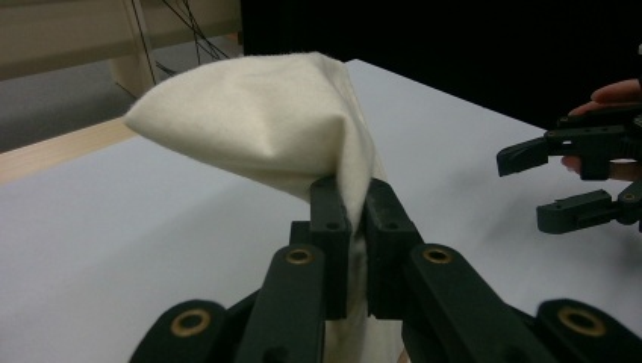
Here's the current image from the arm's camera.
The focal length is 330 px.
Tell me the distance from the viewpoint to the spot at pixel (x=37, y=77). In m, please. approx. 2.003m
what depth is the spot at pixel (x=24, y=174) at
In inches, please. approx. 13.9in
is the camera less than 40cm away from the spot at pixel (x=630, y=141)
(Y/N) Y
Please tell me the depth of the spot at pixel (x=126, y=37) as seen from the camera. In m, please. approx. 1.440m
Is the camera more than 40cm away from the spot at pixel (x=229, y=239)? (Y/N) N
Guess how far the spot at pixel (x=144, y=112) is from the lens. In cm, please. approx. 9.9cm
